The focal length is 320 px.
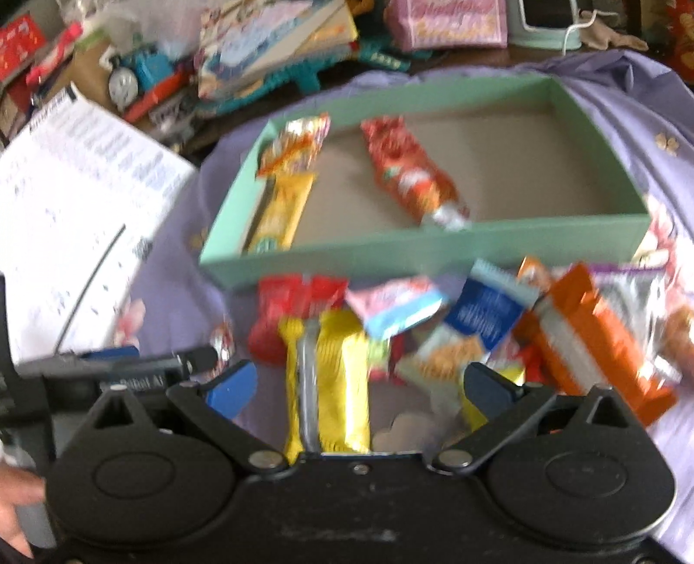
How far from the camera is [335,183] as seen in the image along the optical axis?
1.145 feet

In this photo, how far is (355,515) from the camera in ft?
0.137

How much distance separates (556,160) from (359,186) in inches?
8.48

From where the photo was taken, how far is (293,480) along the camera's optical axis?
0.160 ft

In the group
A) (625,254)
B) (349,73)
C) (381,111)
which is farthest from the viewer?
(349,73)

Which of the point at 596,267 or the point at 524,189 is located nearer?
the point at 596,267

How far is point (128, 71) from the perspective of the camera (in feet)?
1.456

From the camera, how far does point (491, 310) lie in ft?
0.638

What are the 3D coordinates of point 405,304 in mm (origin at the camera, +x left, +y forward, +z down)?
(-30, 210, 13)

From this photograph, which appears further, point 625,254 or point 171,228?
point 171,228

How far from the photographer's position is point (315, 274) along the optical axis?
0.259m

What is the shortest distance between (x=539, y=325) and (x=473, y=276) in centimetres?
6.0

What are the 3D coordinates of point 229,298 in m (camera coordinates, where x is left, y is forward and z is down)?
(0.132, 0.306, 0.014)

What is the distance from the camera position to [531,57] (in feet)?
1.324

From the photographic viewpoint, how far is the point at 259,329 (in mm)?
245

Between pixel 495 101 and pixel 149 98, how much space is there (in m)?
0.663

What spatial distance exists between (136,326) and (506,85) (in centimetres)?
55.4

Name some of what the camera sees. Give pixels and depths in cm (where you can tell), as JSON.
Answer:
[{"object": "white printed box", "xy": [73, 195]}, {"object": "orange-red packet", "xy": [295, 139], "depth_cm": 32.7}, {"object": "pink bag", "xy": [446, 21], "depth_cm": 39.6}, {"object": "yellow bar", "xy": [329, 382], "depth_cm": 19.3}, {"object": "long red packet", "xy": [408, 173], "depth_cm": 29.8}, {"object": "green tray", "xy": [390, 255], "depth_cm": 22.7}]
